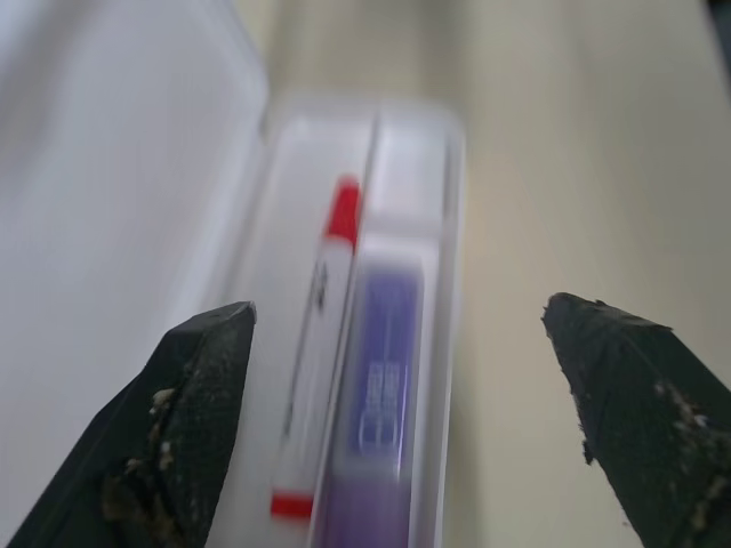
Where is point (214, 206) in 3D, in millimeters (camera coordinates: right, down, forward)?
(-62, -29, 186)

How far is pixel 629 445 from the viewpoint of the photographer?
0.072 meters

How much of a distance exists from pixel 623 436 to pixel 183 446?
70 millimetres

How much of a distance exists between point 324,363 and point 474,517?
2.79 inches

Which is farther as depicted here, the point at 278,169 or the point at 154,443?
the point at 278,169

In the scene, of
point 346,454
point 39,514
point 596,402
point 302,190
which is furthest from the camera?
point 302,190

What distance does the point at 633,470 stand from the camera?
2.77 inches

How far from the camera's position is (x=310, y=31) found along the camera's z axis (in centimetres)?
24.0

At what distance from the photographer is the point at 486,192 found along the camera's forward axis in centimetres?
19.7

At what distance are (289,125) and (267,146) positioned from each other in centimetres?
1.6

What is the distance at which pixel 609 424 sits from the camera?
77 millimetres

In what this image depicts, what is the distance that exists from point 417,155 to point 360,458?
0.131m

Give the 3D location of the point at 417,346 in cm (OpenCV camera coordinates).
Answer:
(1.9, 2.6, 16.7)

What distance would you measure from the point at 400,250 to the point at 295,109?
89 mm

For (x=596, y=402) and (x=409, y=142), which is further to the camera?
(x=409, y=142)

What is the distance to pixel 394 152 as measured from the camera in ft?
0.673

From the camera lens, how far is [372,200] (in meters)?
0.195

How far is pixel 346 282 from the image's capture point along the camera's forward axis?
0.582 ft

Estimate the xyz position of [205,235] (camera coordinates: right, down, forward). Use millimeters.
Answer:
(-64, -16, 179)

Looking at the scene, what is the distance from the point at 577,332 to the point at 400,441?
8.0cm

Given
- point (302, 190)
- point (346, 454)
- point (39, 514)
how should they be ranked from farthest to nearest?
point (302, 190) → point (346, 454) → point (39, 514)

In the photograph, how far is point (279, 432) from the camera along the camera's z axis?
0.505 feet

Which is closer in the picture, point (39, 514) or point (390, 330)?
point (39, 514)
